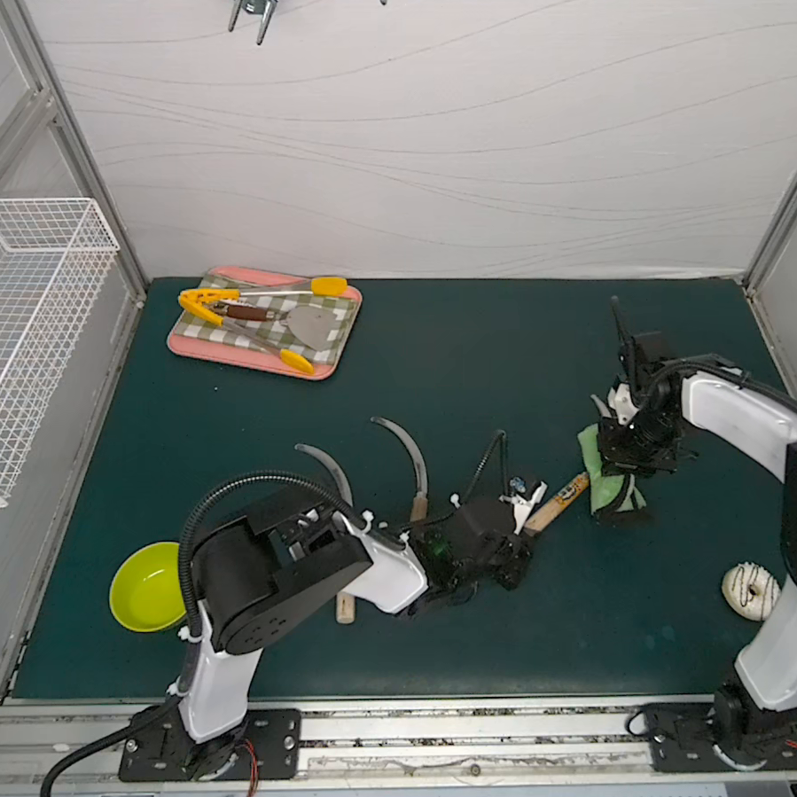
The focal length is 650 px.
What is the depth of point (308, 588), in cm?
48.6
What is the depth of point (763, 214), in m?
1.173
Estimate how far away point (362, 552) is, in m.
0.524
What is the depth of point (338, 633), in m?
0.826
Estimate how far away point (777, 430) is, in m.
0.564
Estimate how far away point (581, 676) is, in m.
0.812
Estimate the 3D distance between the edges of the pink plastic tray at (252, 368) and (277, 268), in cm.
22.3
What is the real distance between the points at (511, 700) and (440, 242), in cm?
73.9
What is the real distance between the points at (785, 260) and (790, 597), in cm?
82.4
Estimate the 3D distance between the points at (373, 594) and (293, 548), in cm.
11.0
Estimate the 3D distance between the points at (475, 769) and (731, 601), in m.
0.389
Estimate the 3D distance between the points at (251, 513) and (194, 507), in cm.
4.9
